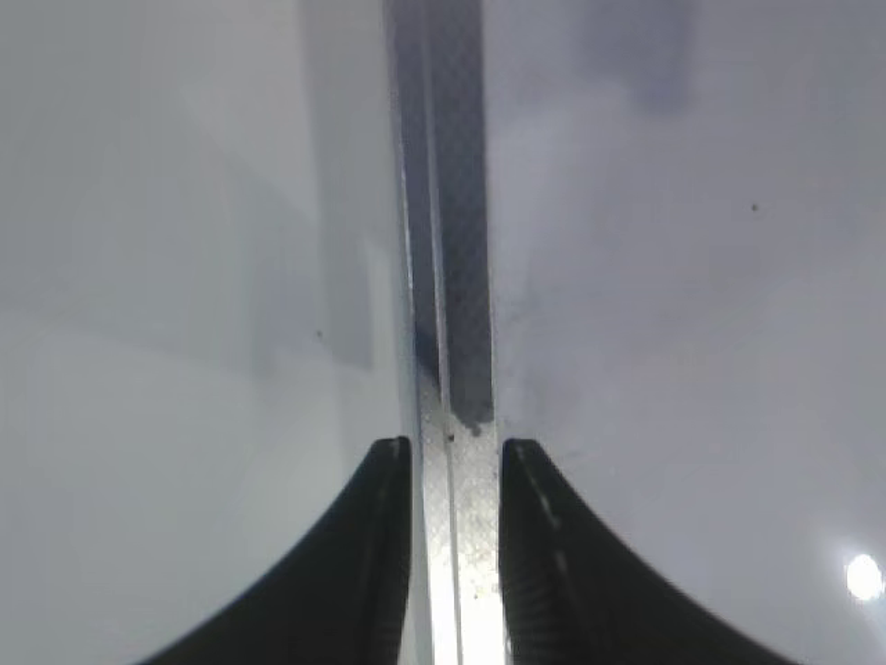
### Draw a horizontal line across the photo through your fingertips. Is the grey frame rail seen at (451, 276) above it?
Yes.

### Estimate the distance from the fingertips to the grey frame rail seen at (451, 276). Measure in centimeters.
4.3 centimetres.

